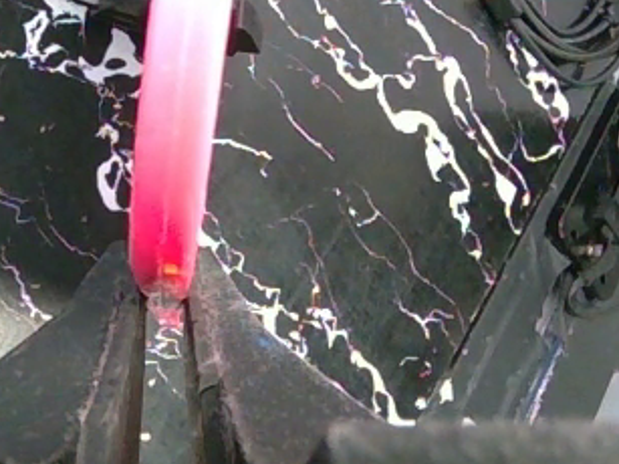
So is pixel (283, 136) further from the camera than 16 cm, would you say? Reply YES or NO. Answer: YES
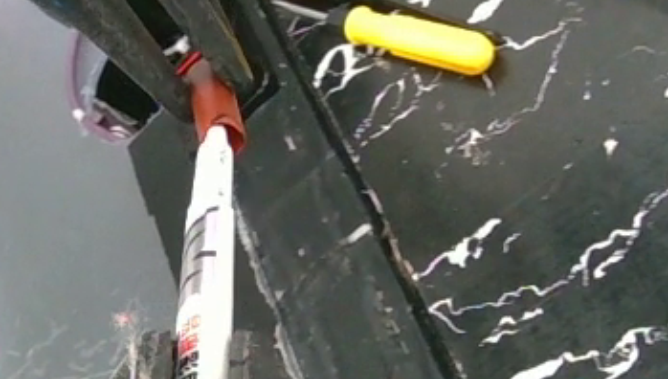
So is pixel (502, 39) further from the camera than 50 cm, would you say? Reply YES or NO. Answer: NO
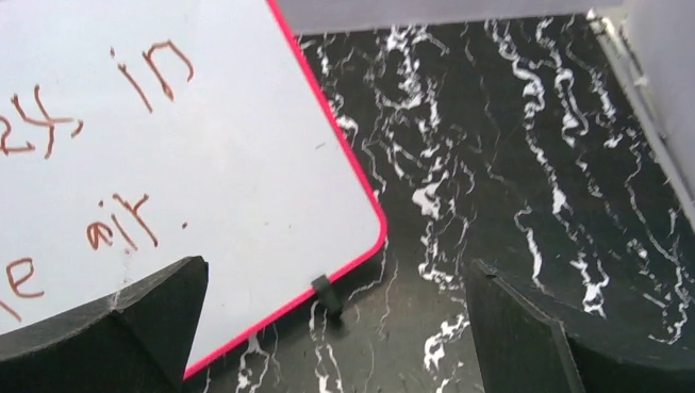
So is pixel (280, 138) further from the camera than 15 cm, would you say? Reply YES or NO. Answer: YES
